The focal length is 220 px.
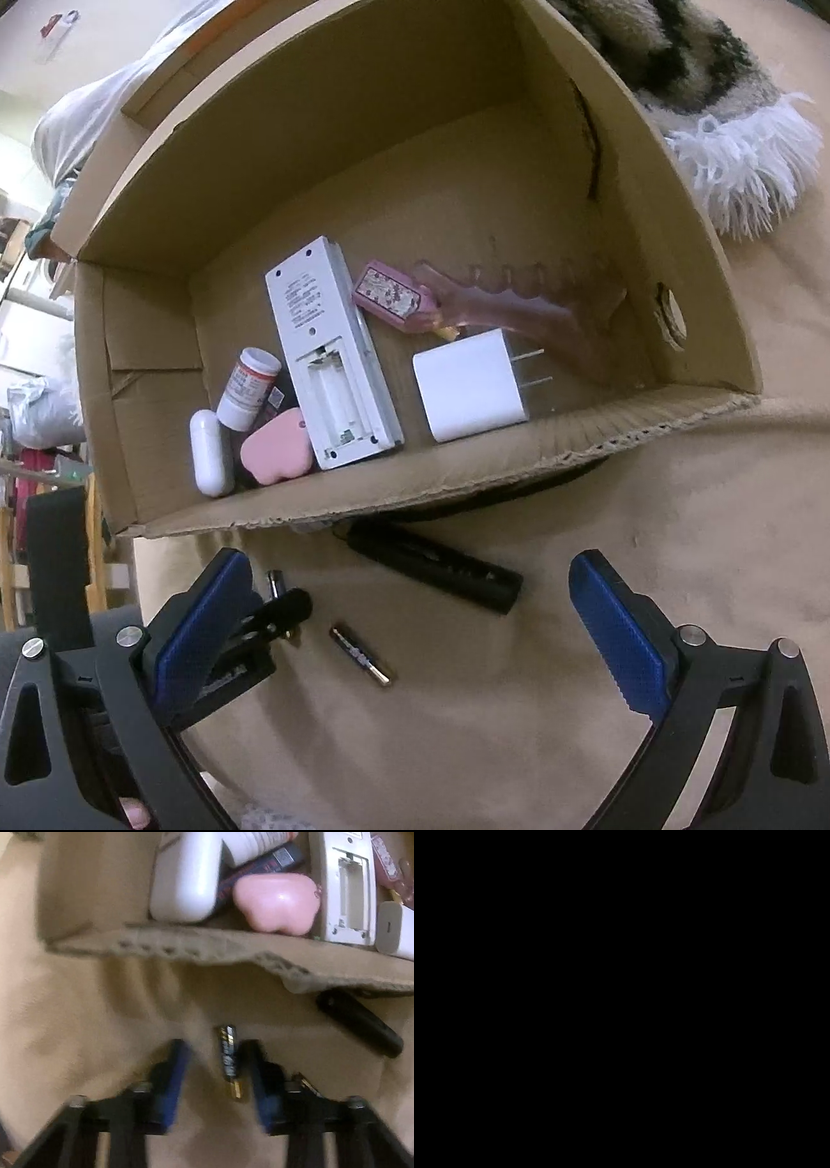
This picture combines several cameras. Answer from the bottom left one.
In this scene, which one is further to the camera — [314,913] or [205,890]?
[314,913]

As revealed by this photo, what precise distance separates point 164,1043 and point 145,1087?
0.035m

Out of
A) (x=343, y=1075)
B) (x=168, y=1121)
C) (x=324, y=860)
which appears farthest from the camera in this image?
(x=343, y=1075)

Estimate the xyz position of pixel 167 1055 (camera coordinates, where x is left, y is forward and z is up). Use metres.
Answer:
(0.022, 0.116, -0.030)

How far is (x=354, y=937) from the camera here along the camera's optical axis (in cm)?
11.4

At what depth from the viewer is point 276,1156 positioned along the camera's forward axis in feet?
0.400

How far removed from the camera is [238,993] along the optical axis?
0.120m

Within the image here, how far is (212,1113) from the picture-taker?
118mm

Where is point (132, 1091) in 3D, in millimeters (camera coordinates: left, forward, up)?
(31, 81, -38)

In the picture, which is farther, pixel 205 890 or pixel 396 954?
pixel 396 954

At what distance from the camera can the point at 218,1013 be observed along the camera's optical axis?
119 mm

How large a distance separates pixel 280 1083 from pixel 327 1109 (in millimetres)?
23

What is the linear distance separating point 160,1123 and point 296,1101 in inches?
2.01

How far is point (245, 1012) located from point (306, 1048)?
1.84 inches

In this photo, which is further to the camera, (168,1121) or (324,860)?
(324,860)

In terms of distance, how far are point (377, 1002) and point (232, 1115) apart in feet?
0.430

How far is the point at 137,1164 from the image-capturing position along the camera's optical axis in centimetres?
5.0

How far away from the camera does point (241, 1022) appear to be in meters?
0.120

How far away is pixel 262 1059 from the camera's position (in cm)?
10.1

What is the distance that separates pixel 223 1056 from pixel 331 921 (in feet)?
0.330

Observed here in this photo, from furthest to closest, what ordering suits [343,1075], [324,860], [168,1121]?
1. [343,1075]
2. [324,860]
3. [168,1121]

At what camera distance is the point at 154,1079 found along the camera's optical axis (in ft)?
0.291

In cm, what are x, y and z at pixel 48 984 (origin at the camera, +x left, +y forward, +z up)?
(9.8, 11.1, 0.8)
